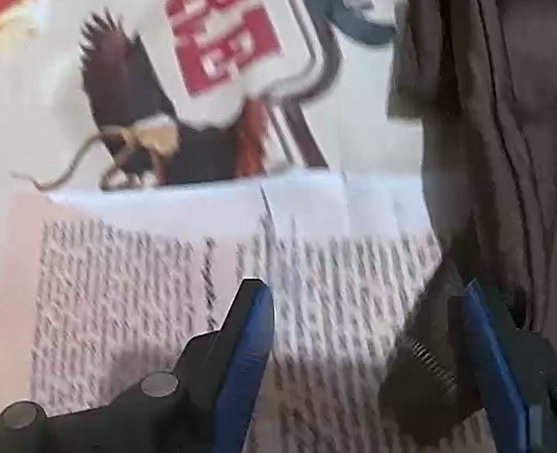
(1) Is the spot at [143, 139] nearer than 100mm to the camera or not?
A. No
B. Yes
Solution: A
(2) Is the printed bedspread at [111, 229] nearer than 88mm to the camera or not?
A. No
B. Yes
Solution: A
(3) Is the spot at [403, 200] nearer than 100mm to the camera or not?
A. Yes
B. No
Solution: B
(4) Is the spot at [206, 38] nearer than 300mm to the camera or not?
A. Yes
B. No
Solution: A
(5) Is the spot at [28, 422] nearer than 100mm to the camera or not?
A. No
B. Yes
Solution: B
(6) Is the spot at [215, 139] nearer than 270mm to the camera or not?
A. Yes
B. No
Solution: A
